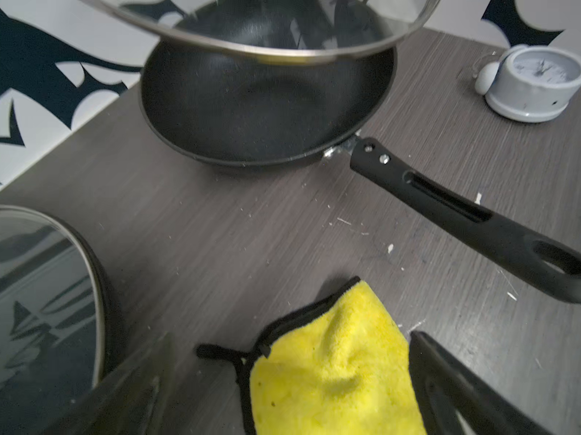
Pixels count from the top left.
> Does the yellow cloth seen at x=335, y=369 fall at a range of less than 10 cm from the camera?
No
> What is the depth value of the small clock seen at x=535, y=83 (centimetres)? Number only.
28.5
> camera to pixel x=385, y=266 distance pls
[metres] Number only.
0.262
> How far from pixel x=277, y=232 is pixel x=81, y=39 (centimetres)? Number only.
42.9
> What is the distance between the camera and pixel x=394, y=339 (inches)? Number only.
8.2
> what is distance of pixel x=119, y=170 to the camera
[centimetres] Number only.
35.0
